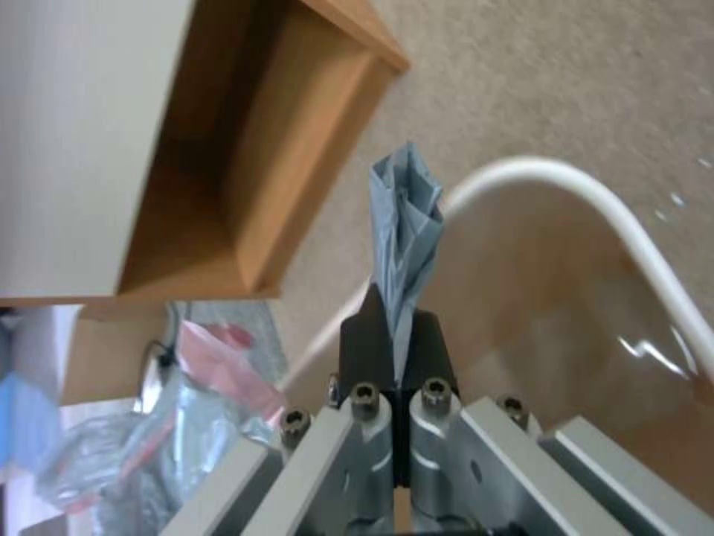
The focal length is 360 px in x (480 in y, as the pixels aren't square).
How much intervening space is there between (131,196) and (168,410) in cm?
44.8

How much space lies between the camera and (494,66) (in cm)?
43.7

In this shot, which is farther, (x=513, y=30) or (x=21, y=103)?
(x=513, y=30)

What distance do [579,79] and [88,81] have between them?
486 millimetres

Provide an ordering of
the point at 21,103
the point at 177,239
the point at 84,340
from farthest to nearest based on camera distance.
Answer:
the point at 84,340
the point at 177,239
the point at 21,103

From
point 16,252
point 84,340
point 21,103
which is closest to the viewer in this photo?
point 21,103

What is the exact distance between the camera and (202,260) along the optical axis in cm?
62.6

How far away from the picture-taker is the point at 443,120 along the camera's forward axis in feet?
1.58

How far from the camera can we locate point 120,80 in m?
0.35

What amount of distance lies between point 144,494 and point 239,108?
62.3cm

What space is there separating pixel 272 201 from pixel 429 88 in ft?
0.94

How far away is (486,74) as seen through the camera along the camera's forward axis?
0.45 metres

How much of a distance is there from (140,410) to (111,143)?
0.94 meters

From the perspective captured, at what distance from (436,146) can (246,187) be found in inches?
14.01

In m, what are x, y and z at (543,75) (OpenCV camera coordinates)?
(0.208, -0.160, 0.401)

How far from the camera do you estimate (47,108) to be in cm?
33.3

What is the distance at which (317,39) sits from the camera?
54.5 centimetres

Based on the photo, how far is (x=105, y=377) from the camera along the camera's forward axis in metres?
1.06

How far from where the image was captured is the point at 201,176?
29.52 inches

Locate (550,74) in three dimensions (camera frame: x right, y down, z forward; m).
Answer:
(0.213, -0.159, 0.396)

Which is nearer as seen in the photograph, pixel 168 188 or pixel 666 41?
pixel 666 41

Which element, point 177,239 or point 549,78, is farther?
point 177,239

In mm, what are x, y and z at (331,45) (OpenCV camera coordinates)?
(-37, -241, 526)
